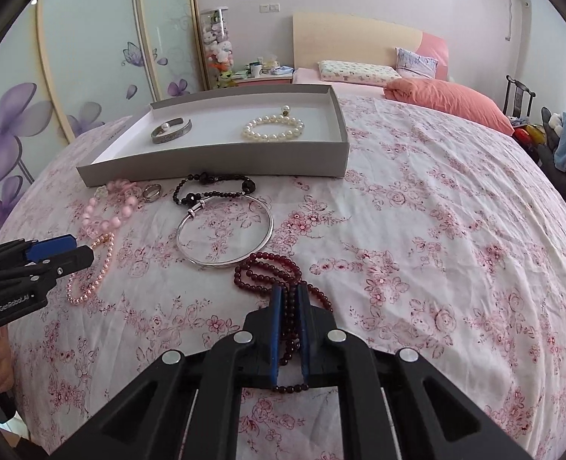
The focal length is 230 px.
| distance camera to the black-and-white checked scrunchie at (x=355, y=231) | can't see any black-and-white checked scrunchie |
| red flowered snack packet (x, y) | red flowered snack packet not visible |
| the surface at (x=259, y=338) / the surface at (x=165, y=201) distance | 0.165 m |
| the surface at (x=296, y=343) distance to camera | 0.106 m |
